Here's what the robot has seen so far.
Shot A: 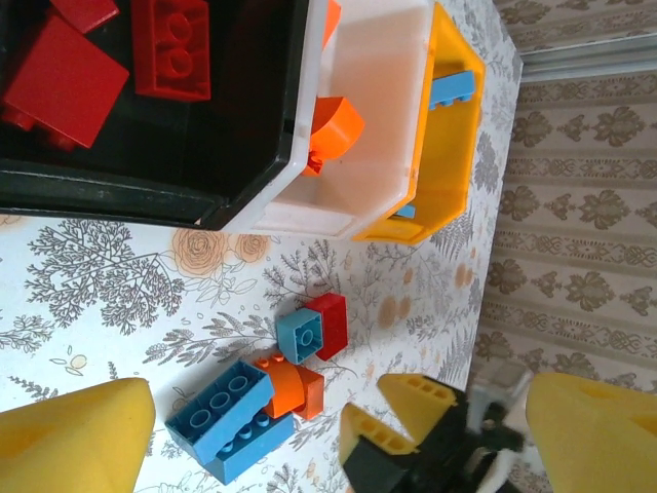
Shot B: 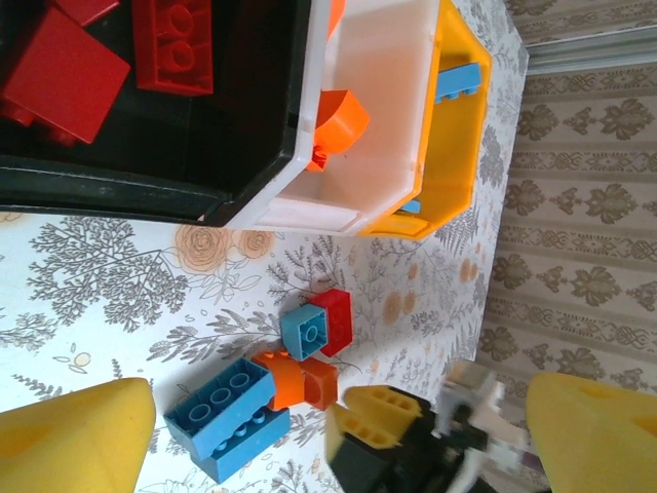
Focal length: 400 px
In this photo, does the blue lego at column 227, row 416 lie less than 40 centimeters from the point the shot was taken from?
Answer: Yes.
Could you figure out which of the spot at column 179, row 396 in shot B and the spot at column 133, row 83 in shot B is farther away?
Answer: The spot at column 179, row 396 in shot B.
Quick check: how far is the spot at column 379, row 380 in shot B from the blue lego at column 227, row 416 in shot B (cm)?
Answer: 24.6 centimeters.
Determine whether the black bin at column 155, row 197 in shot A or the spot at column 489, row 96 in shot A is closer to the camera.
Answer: The black bin at column 155, row 197 in shot A.
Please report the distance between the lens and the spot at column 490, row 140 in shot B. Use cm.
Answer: 61.7 centimeters.
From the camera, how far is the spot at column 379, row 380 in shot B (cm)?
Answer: 45.4 centimeters.
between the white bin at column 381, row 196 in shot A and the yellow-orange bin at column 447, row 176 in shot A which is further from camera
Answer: The yellow-orange bin.
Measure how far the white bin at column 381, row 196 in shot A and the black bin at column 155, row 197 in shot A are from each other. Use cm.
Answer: 16.0 centimeters.
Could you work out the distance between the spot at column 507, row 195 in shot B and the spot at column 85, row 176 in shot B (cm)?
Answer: 75.4 centimeters.
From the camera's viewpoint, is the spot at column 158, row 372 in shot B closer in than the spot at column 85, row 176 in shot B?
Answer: No.
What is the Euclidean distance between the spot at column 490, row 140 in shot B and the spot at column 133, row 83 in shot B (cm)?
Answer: 54.8 centimeters.
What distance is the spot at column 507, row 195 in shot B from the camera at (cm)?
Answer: 76.6 centimeters.
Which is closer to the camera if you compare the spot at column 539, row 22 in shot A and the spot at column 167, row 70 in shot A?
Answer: The spot at column 167, row 70 in shot A.
